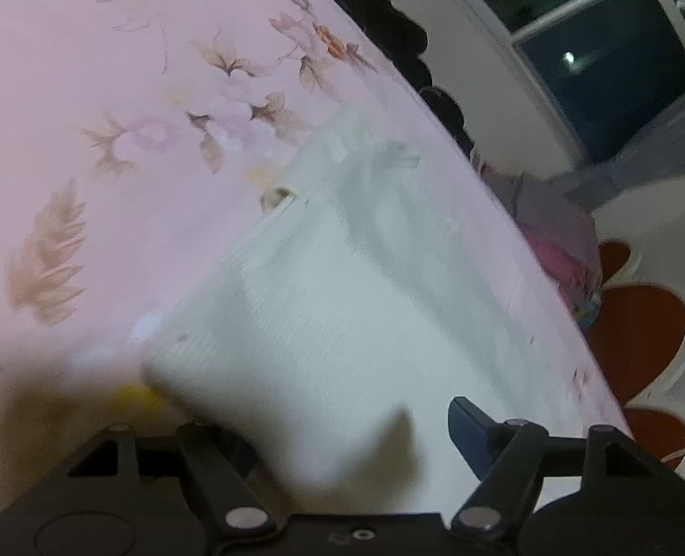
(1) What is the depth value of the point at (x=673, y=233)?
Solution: The camera is 1514 mm from the point at (x=673, y=233).
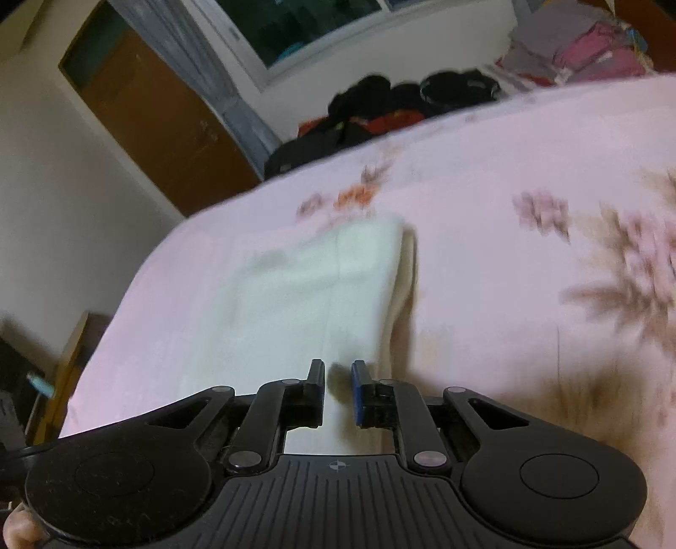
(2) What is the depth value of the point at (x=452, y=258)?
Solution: The camera is 227 mm from the point at (x=452, y=258).
